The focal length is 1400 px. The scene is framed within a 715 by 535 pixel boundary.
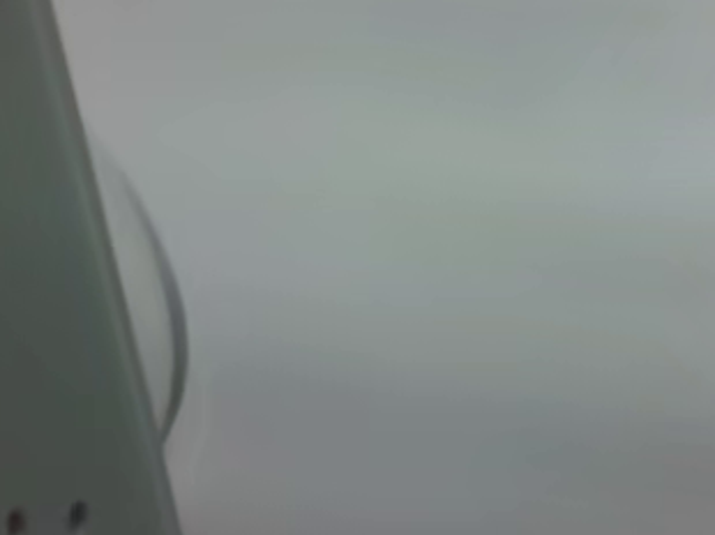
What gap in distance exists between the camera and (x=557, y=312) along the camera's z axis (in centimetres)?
34.3

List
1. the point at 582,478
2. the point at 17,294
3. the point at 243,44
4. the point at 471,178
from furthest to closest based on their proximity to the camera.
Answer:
1. the point at 243,44
2. the point at 471,178
3. the point at 582,478
4. the point at 17,294

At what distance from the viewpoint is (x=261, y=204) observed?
39.5 cm

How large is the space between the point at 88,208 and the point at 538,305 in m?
0.209

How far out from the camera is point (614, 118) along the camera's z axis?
1.331 feet

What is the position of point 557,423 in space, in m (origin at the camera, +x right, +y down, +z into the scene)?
(0.044, 0.035, 0.314)

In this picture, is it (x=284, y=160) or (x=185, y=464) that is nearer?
(x=185, y=464)

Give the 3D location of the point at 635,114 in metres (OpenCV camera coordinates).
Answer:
(0.080, -0.045, 0.406)

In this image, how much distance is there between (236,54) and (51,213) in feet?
1.092

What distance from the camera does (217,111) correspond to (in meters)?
0.437

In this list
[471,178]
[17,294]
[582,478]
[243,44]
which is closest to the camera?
[17,294]

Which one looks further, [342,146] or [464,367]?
[342,146]

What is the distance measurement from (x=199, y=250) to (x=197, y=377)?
0.168ft

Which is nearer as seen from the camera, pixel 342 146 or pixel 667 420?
pixel 667 420

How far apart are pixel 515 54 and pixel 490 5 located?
0.111ft

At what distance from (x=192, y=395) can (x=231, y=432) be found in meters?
0.017

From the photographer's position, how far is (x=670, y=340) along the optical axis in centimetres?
33.0

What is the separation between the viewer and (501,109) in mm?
416

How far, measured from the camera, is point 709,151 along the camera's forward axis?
0.387m

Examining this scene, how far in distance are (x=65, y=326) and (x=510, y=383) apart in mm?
196

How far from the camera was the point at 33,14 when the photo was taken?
5.25 inches

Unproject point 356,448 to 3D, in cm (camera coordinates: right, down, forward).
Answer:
(0.0, 4.1, 31.6)

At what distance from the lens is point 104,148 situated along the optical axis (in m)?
0.425
